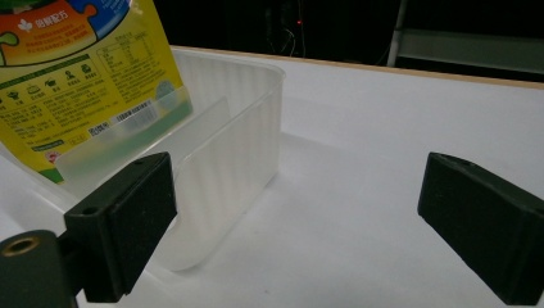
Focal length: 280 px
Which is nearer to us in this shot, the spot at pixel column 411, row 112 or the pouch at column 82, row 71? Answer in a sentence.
Of the spot at pixel column 411, row 112 and the pouch at column 82, row 71, the shallower in depth is the pouch at column 82, row 71.
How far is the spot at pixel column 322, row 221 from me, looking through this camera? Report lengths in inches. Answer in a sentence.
The spot at pixel column 322, row 221 lies at roughly 8.2 inches from the camera.
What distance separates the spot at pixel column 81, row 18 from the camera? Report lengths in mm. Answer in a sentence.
The depth of the spot at pixel column 81, row 18 is 198 millimetres.
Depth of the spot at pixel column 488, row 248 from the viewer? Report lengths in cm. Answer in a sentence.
The spot at pixel column 488, row 248 lies at roughly 7.2 centimetres from the camera.
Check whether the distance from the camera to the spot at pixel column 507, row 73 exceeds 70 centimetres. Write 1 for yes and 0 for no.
1
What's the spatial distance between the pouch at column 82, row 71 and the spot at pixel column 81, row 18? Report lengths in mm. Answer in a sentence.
The direct distance between the pouch at column 82, row 71 and the spot at pixel column 81, row 18 works out to 37 millimetres.
